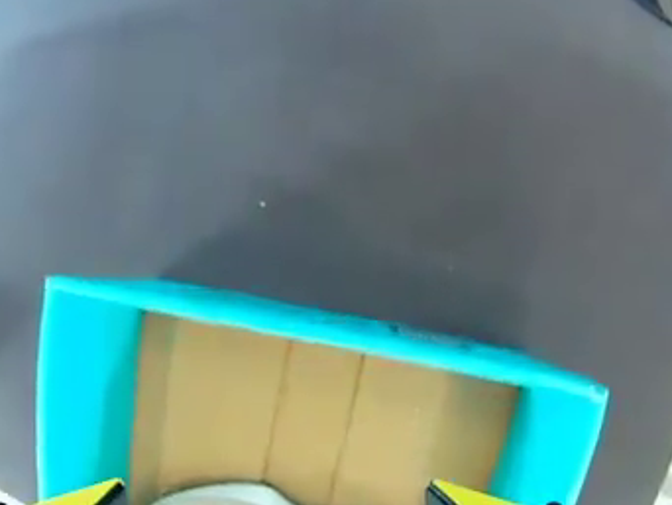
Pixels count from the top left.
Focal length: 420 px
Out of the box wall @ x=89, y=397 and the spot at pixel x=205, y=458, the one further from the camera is the spot at pixel x=205, y=458.
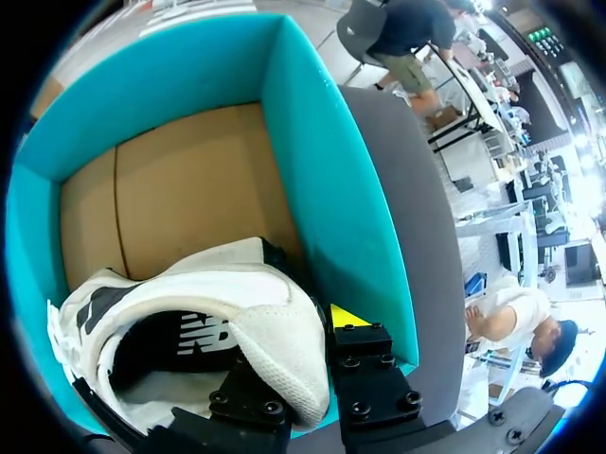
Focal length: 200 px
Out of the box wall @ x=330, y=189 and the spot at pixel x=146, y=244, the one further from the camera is the spot at pixel x=146, y=244.
